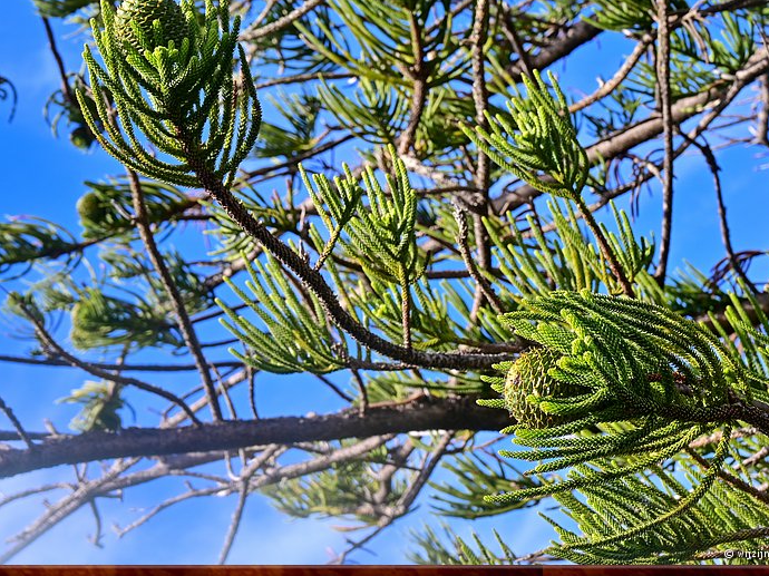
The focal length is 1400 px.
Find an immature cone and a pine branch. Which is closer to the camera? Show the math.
Immature cone: pixel (532, 384), depth ≈ 118.5 cm
Pine branch: pixel (210, 438), depth ≈ 185.7 cm
Compare the depths: 118.5 < 185.7
Closer: immature cone
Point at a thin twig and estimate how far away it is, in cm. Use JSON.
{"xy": [664, 107], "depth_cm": 156.9}
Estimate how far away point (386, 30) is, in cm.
176.2
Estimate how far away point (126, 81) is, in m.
1.112
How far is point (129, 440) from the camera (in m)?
1.903
